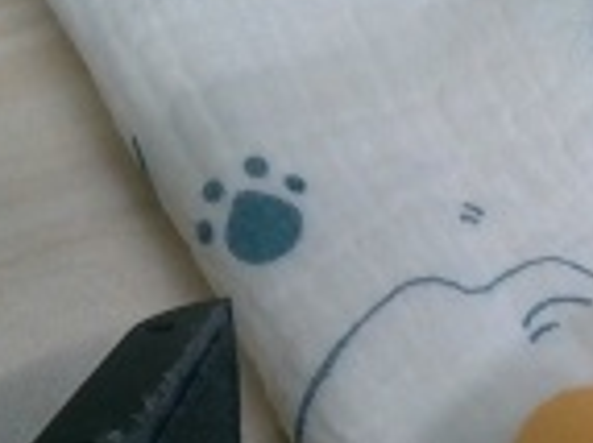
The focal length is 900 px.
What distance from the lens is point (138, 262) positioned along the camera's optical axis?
5.33 inches

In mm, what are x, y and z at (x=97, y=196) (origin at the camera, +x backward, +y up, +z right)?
(-140, 3, -29)

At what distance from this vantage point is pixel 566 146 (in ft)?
0.472

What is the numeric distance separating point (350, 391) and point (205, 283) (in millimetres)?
29

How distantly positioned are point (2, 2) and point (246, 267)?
6.3 centimetres

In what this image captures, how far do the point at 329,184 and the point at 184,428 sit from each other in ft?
0.193

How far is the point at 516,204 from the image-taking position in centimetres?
13.7

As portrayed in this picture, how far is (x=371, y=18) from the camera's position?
14.8cm

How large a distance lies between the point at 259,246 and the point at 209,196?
1.0cm

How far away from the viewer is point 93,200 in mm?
139

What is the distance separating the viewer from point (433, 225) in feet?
0.435

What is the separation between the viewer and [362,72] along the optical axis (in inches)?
5.61

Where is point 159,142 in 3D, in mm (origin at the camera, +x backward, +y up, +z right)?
(-134, 11, -19)

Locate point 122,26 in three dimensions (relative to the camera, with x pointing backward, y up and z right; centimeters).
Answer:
(-14.1, 2.8, -2.5)

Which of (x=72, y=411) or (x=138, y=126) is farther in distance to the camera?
(x=138, y=126)

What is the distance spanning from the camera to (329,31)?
0.476 feet

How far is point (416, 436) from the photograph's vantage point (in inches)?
4.60

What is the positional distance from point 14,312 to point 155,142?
0.100 ft

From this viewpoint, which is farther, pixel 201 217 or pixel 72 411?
pixel 201 217

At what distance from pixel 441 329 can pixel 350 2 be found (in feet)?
0.187
